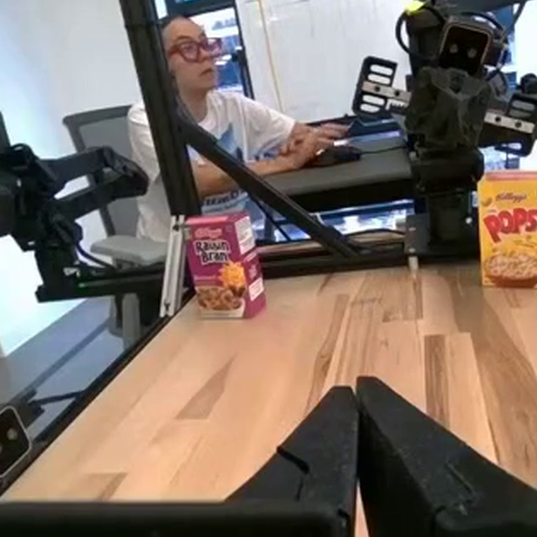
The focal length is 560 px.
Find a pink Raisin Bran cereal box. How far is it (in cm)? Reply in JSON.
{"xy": [219, 237], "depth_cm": 64.0}
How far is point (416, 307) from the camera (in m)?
0.619
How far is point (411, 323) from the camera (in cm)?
58.2
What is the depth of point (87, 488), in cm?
40.8
